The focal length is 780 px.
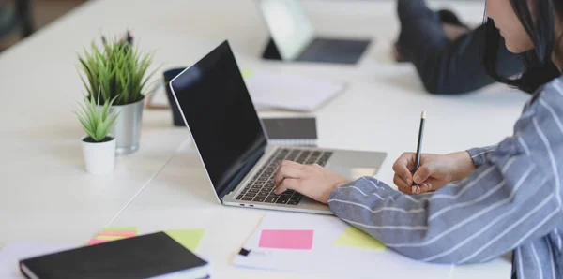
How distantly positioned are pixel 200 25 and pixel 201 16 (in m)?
0.12

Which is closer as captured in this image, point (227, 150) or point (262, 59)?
point (227, 150)

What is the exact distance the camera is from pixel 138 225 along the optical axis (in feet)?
3.99

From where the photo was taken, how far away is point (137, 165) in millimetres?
1461

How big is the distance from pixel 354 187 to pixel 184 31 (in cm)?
131

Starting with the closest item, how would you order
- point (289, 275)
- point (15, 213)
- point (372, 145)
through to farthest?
point (289, 275)
point (15, 213)
point (372, 145)

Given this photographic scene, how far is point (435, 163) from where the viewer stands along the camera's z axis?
1.33 m

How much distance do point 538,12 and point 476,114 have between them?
665mm

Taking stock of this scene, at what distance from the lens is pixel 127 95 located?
1498 mm

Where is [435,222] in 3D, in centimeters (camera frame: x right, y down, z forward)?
(21, 11, 108)

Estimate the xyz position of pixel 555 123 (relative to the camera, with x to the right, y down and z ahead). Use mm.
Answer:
(356, -21, 1014)

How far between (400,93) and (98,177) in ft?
2.68

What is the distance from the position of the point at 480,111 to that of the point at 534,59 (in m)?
0.46

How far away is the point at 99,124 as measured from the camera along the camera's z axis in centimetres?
141

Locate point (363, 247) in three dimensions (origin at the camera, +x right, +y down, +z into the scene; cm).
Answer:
(12, 16, 113)

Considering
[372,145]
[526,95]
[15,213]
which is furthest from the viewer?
[526,95]

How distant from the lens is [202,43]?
2.27 meters

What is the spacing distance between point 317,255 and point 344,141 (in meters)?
0.52

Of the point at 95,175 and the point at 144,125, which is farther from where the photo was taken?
the point at 144,125

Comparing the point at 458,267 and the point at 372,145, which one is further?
the point at 372,145

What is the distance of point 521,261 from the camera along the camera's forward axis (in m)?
1.11

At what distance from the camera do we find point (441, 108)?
1796 millimetres

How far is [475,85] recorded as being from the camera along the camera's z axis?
187 cm
